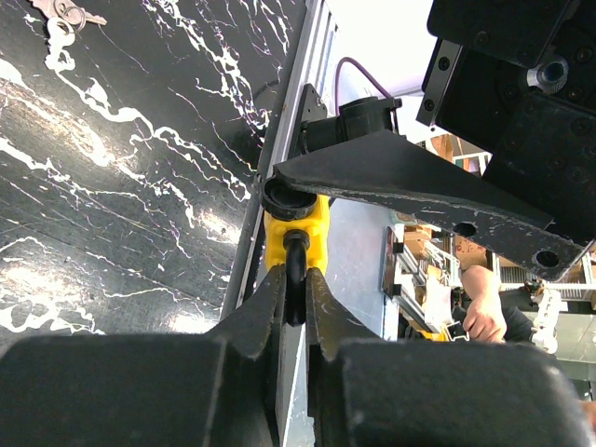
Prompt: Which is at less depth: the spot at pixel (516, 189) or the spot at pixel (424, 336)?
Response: The closer one is the spot at pixel (516, 189).

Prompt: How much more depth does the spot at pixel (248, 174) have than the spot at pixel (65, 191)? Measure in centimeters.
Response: The spot at pixel (248, 174) is 18.5 cm farther back.

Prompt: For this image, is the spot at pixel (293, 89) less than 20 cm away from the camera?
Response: no

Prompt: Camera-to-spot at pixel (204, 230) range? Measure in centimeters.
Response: Somewhere near 38.0 cm.

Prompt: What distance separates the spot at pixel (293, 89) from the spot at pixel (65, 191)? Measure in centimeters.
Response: Roughly 38.7 cm in a straight line.

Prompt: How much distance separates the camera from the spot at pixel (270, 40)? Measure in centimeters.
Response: 51.3 cm, roughly.

